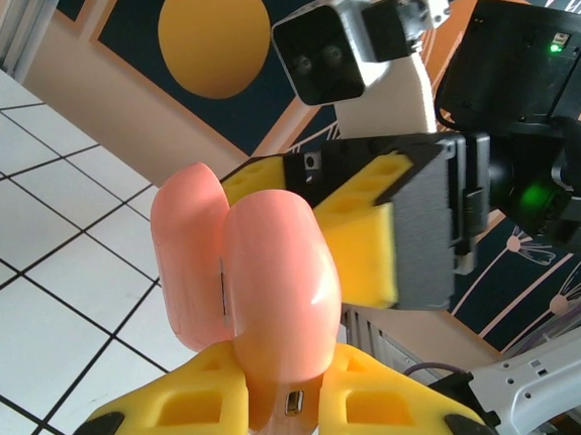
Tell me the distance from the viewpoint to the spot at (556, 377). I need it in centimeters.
37.8cm
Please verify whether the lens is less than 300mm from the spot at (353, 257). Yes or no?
yes
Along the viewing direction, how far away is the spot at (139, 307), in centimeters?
41.6cm
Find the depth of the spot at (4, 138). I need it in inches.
18.6in
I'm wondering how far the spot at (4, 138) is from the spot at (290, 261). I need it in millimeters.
544mm
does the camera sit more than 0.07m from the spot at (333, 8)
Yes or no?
yes
